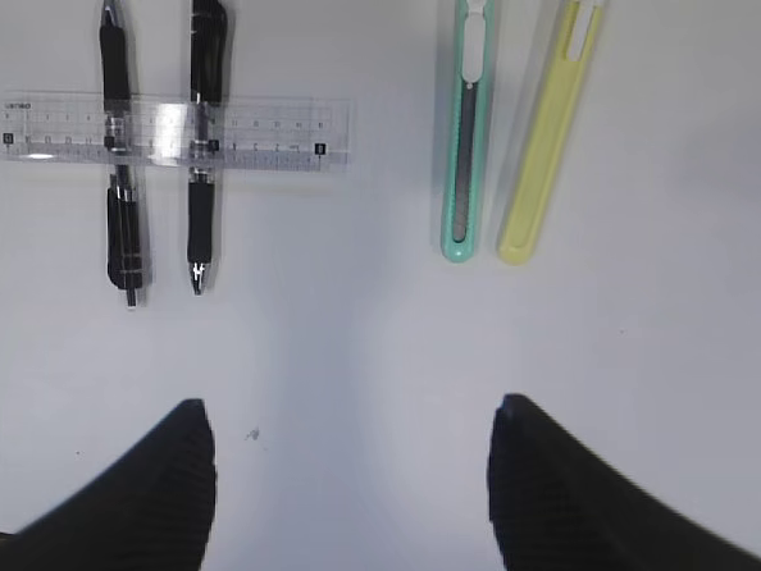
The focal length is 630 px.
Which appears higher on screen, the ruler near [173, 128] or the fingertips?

the ruler near [173, 128]

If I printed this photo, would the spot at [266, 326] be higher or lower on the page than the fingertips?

higher

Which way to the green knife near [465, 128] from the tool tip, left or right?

right

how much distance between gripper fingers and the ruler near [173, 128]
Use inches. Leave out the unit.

9

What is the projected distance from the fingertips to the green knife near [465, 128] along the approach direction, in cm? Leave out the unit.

19

